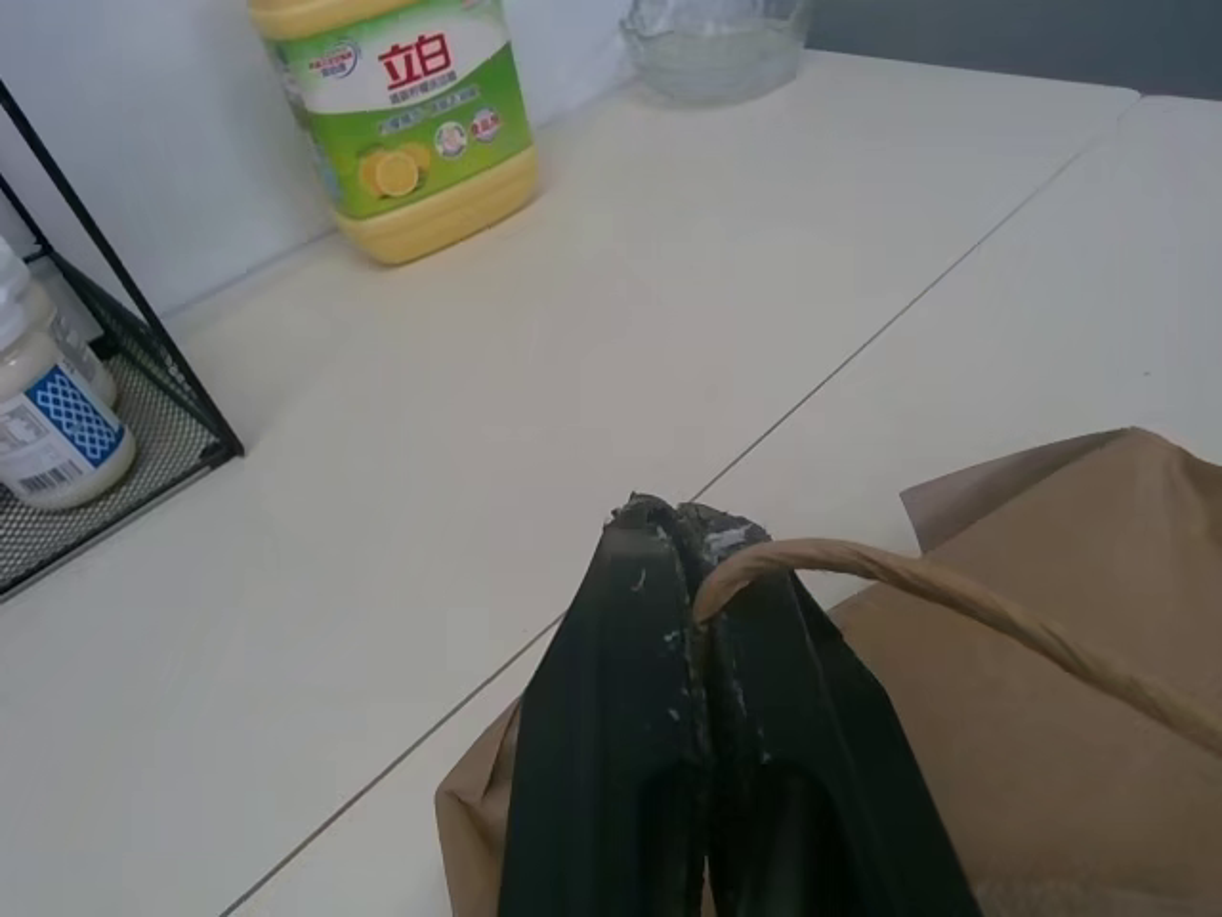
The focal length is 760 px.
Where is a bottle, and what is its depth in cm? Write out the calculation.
Position in the image: (401, 86)
Edge pixels: (310, 138), (511, 54)
Size in the image = √((511 − 310)² + (138 − 54)²) = 218 px
True size ≈ 13.8 cm
Distance = focal length × true size ÷ size in the image = 760 × 13.8 ÷ 218 = 48.1 cm
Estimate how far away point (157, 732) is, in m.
0.282
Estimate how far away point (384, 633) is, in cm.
29.9
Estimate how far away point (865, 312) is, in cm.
39.2
